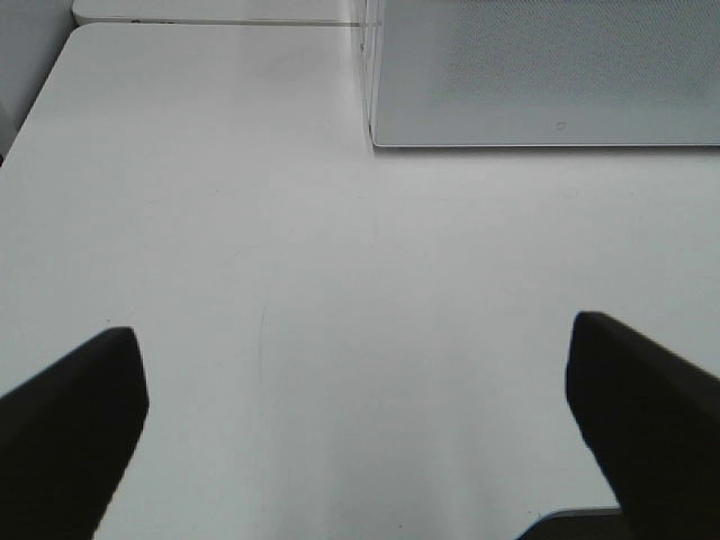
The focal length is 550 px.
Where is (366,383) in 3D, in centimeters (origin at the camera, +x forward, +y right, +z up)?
(38.0, 0.6, -9.4)

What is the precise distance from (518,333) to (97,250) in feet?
1.088

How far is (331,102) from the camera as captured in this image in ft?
1.909

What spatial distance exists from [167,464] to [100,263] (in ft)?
0.568

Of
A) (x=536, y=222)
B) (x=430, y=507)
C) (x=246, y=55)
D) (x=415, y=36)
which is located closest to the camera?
(x=430, y=507)

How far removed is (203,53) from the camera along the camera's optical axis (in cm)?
63.2

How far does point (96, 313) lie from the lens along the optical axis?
40.6 cm

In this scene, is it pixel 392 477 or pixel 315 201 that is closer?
pixel 392 477

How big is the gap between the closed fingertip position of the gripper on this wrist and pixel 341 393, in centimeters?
26.3

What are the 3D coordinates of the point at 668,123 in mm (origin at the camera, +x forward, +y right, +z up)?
(512, 284, 112)

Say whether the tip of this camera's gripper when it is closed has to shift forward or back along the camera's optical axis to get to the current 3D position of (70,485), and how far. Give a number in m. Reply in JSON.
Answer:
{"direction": "back", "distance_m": 0.030}

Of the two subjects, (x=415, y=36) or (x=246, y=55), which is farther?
(x=246, y=55)

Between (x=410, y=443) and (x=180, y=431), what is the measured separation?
0.477ft

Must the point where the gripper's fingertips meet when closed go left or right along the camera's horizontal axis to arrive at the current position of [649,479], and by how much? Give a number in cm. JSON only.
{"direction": "right", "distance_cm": 5.1}

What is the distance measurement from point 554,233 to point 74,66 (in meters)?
0.522

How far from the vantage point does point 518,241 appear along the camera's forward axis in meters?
0.467

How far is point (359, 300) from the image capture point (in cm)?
42.3

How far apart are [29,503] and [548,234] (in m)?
0.448

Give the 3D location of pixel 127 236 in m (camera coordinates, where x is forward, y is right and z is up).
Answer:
(0.453, -0.187, 0.007)

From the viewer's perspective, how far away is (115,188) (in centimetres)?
48.8

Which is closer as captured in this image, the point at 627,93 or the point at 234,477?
the point at 234,477

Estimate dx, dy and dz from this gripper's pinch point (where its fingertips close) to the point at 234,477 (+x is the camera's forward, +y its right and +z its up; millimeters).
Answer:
(216, -74, -108)

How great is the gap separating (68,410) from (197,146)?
0.466 m

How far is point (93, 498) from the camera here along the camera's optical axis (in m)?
0.098

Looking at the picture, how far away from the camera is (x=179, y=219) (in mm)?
467

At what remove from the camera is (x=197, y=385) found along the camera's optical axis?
37.4cm

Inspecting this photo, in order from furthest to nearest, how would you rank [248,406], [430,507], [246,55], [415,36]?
[246,55] → [415,36] → [248,406] → [430,507]
